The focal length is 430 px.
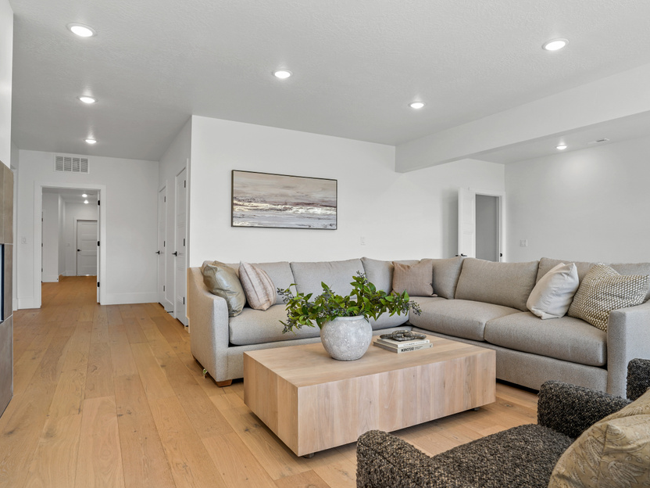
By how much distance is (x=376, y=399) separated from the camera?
2.08 m

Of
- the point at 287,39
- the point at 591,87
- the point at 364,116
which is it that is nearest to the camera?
the point at 287,39

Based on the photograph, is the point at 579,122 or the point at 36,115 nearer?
the point at 579,122

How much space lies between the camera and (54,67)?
3.43m

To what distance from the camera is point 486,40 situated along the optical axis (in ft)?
9.65

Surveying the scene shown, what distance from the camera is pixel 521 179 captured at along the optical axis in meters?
7.14

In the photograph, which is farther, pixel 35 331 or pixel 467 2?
pixel 35 331

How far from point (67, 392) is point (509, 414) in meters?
2.80

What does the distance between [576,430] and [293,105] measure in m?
3.78

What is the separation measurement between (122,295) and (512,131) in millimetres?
6166

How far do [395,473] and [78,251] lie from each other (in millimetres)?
13836

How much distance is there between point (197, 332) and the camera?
11.3ft

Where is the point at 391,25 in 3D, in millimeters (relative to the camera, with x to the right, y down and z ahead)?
(430, -1417, 2755)

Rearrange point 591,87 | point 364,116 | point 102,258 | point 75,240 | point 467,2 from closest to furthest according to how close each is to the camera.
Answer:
point 467,2
point 591,87
point 364,116
point 102,258
point 75,240

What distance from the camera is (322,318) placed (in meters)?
2.33

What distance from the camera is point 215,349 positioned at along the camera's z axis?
3002 millimetres

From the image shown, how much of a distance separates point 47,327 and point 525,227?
23.0 ft

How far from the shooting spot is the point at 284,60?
3277 mm

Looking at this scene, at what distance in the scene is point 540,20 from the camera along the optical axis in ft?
8.77

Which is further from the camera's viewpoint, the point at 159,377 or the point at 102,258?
the point at 102,258

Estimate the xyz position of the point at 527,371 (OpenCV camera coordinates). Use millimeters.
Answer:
(1367, 861, 2848)

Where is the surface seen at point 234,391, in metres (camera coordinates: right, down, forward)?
(-0.61, 1.01, 2.92)

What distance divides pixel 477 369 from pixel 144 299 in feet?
20.0
